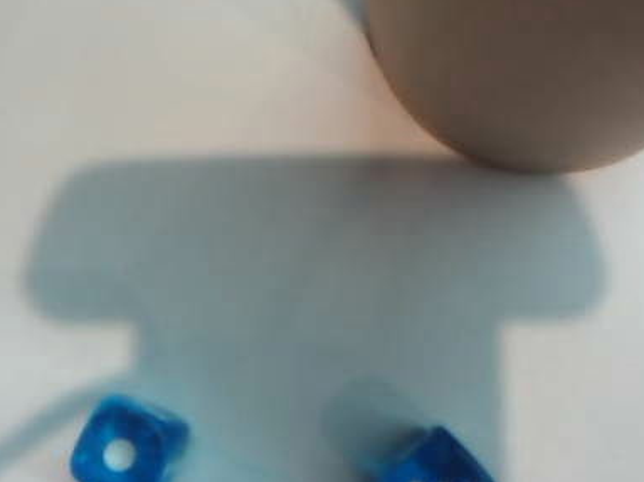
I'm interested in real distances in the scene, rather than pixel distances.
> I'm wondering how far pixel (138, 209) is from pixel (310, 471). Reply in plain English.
Pixel (138, 209) lies at a distance from pixel (310, 471) of about 4.6 cm.
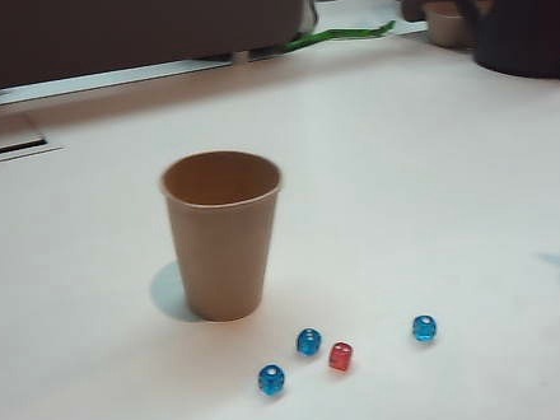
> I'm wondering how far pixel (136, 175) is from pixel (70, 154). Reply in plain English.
Pixel (136, 175) lies at a distance from pixel (70, 154) of about 8.6 cm.
